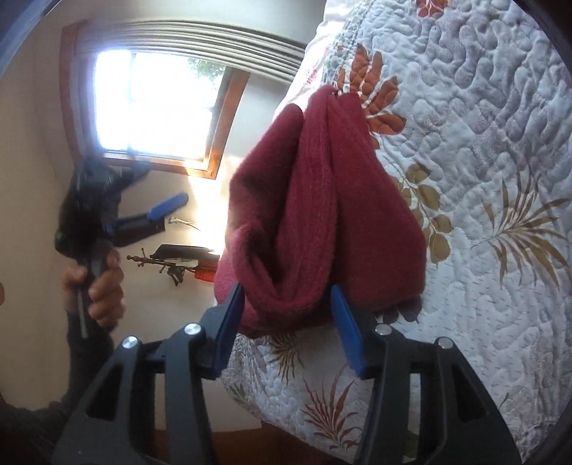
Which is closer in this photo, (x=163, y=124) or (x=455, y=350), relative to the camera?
(x=455, y=350)

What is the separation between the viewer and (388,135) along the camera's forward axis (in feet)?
0.577

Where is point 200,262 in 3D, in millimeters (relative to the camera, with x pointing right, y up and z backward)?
(-1014, -319, -2418)

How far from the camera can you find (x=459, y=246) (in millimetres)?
126

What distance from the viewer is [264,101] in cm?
174.4

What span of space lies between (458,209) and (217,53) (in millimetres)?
1826

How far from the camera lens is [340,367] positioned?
0.159 metres

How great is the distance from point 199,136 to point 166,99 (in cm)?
58.9

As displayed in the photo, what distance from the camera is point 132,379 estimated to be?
0.044 meters

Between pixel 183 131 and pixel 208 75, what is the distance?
723 mm

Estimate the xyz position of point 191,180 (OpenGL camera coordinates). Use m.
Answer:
(-1.166, 0.663, -2.434)

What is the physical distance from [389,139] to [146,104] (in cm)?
247.0

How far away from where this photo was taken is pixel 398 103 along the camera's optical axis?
15.4 cm

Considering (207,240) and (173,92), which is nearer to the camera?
(173,92)

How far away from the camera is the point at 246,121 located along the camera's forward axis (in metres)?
1.918

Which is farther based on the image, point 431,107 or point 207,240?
point 207,240

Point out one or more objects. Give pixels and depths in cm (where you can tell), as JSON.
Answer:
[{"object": "garment", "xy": [322, 200]}, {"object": "small stand", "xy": [172, 265], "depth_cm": 233.9}]

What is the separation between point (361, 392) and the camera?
0.443 ft
